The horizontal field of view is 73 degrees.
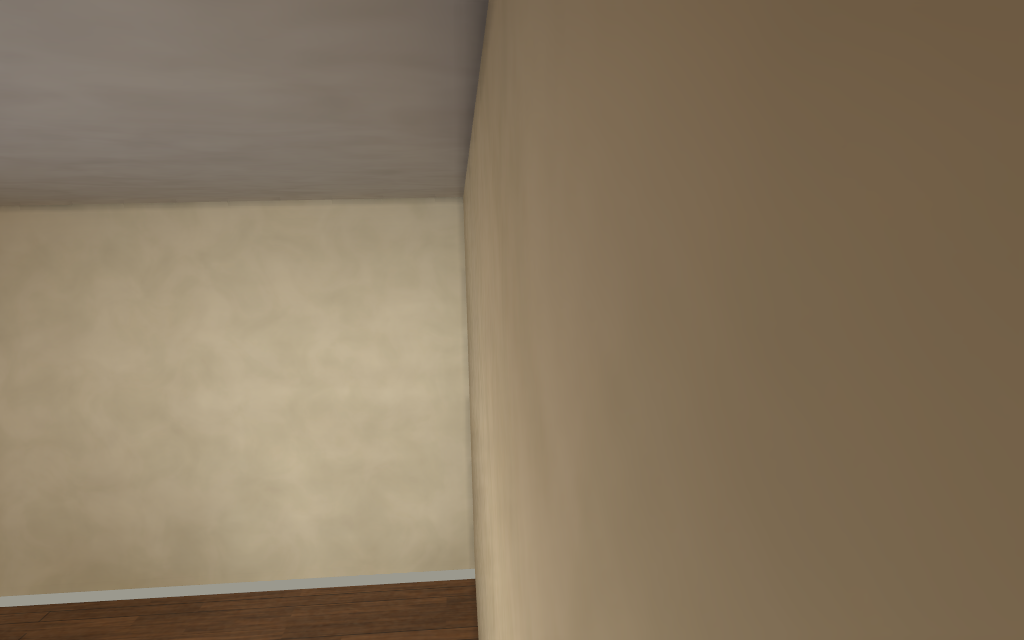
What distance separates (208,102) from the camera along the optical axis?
4.701 feet

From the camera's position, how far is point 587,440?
27.2 cm

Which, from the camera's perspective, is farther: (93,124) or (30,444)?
(30,444)

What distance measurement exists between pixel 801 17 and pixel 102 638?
5.309 metres

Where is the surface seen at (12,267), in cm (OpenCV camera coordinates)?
(-330.1, -34.7, 459.8)

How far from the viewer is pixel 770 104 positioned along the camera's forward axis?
0.348 feet

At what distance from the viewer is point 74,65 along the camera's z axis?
1120 millimetres

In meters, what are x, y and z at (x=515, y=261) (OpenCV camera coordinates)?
(0.003, -0.049, 0.587)

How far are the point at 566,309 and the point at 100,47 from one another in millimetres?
1027

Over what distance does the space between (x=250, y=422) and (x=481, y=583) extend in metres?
2.799

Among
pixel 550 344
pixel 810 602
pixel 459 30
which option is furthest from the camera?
pixel 459 30

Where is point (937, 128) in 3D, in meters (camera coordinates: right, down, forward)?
(0.043, -0.019, 0.070)

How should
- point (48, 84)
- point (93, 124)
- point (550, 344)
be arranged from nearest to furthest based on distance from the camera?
1. point (550, 344)
2. point (48, 84)
3. point (93, 124)

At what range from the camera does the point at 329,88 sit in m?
1.330

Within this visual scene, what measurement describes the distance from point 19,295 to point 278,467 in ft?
6.699

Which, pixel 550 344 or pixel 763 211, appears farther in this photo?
pixel 550 344

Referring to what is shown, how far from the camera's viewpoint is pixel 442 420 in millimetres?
4939

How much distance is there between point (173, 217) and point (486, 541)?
383.1cm

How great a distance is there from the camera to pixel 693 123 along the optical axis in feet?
0.460

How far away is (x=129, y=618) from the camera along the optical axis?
177.69 inches

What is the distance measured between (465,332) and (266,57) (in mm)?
3815

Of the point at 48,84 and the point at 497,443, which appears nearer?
the point at 497,443

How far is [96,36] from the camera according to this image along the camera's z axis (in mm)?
970
